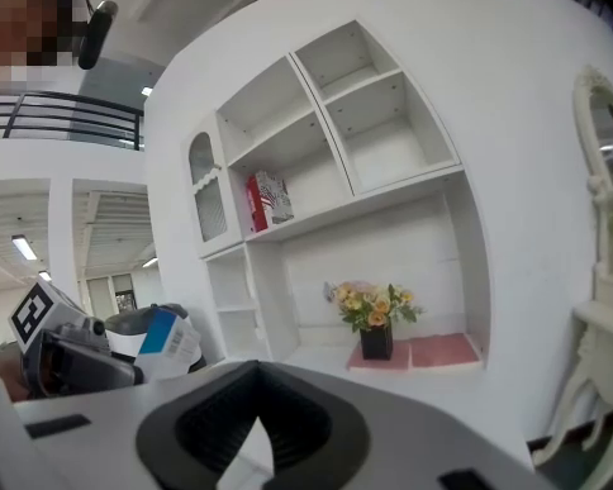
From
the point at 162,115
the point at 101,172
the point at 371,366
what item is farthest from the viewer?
the point at 162,115

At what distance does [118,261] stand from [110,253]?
3.605ft

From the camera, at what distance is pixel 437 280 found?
0.638m

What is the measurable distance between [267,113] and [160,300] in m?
5.710

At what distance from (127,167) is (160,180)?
1.770ft

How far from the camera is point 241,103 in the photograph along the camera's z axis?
75.7 centimetres

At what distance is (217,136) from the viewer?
729 mm

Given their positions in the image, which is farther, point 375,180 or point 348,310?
point 375,180

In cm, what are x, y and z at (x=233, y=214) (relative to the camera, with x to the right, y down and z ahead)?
(-27.4, -12.2, 69.7)

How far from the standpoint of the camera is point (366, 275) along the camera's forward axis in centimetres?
74.5

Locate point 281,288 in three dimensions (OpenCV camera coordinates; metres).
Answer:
(-0.106, 0.188, 0.820)

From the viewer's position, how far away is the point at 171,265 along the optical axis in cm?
136.6

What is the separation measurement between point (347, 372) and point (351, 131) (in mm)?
862

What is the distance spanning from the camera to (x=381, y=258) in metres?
0.724

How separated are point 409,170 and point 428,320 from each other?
1.780 ft

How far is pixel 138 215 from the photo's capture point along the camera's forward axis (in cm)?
226.6

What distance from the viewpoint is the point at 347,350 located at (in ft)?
2.292

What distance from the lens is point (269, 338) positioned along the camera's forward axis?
2.165 feet

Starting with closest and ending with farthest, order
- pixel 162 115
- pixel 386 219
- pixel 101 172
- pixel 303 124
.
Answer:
1. pixel 303 124
2. pixel 386 219
3. pixel 101 172
4. pixel 162 115

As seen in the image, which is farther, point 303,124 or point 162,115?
point 162,115

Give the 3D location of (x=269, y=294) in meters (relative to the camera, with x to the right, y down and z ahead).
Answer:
(-0.146, 0.196, 0.732)

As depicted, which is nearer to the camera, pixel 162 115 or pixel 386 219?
pixel 386 219

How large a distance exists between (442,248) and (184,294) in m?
1.640
